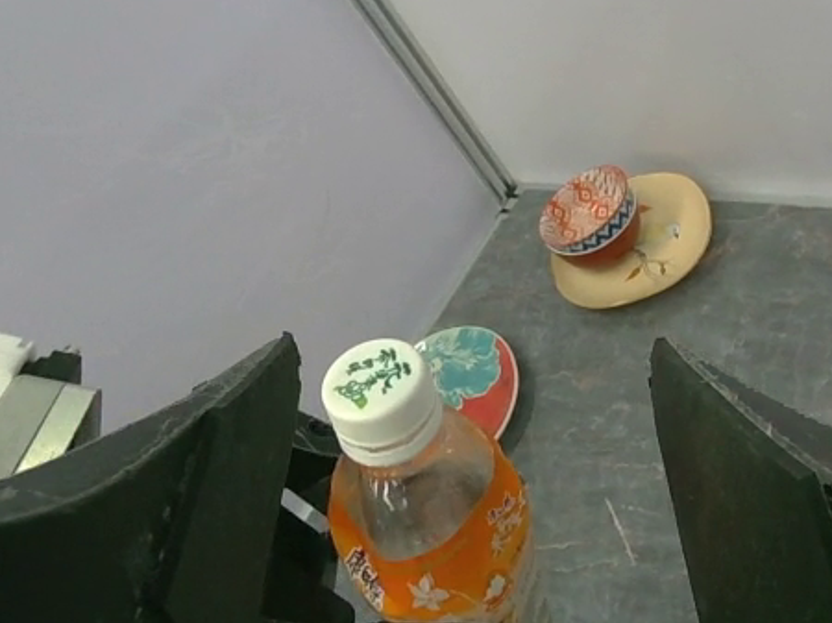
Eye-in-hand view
Question: If the image is revealed gradually from the bottom up, which of the orange bottle at x=428, y=503 or the white cap at x=383, y=402 appears last?
Answer: the white cap

Question: If the image were displayed upside down on a monitor, which of the white cap at x=383, y=402 or the orange bottle at x=428, y=503 would a viewer see further down the screen?
Answer: the white cap

